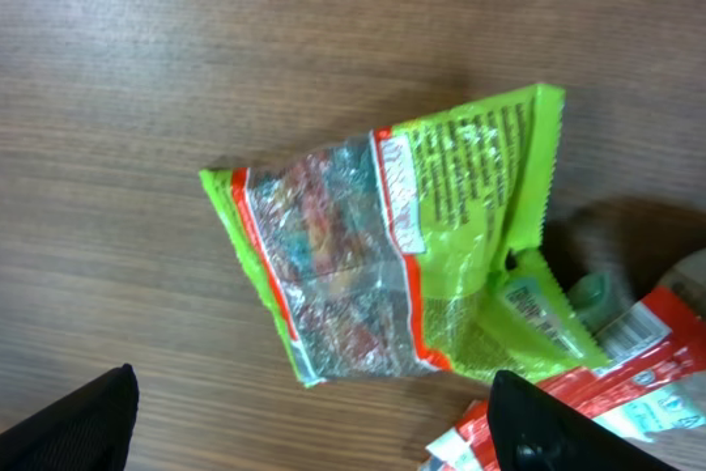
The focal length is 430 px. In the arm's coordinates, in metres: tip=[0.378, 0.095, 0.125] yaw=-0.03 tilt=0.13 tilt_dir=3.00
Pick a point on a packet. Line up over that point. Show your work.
Packet: pixel (378, 229)
Spot straight below the gripper: (345, 218)
Offset right in the image ~ 0.015 m
Offset up in the image ~ -0.002 m
Image right, in the arm's axes = (cos(yaw), sin(yaw)) = (cos(-0.03), sin(-0.03)) = (1.000, -0.030)
Image up, in the arm's axes = (-sin(yaw), cos(yaw)) = (0.030, 1.000)
Move = offset right * image right + offset up * image up = 0.015 * (1.000, -0.030) + (-0.002) * (0.030, 1.000) = (0.015, -0.002) m
New position = tip + move = (0.378, 0.095) + (0.015, -0.002) = (0.393, 0.093) m
Length of the move = sqrt(0.015**2 + (-0.002)**2) = 0.015 m
Lined up to begin with (within 0.02 m)? 0.015 < 0.02, so yes
